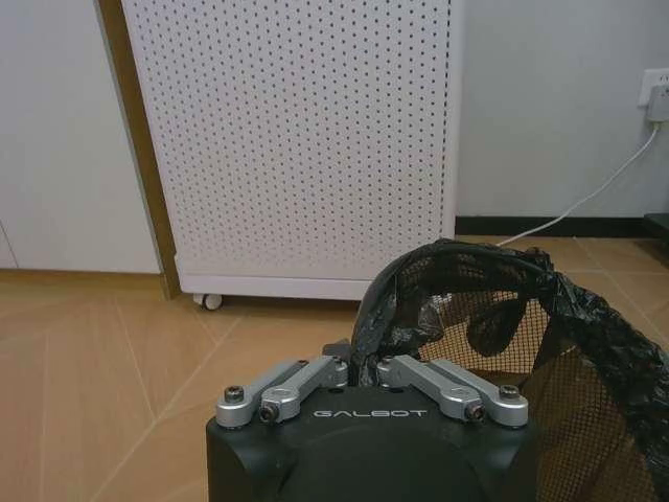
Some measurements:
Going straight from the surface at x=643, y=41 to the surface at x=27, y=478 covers 146 cm.
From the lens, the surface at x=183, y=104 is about 72 cm away.
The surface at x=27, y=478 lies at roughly 54 cm from the camera.
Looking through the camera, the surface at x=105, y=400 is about 66 cm away.
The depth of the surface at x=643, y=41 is 97 cm.
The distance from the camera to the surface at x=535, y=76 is 105 cm.
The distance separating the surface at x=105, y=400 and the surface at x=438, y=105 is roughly 71 cm.
